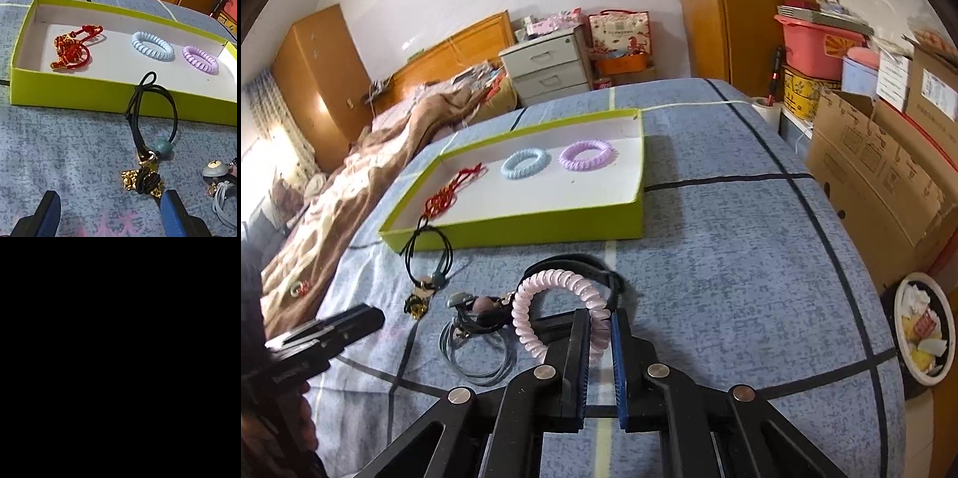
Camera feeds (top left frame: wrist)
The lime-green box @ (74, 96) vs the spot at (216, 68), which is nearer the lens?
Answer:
The lime-green box @ (74, 96) is nearer the lens.
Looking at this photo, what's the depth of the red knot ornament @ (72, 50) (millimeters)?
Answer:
That's 219 mm.
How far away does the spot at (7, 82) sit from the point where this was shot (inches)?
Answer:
I'd estimate 7.1 in.
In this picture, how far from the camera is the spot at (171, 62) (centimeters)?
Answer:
27.5 cm, roughly.
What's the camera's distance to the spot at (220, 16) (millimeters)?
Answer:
Roughly 1076 mm from the viewpoint.
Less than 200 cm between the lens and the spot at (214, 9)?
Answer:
yes
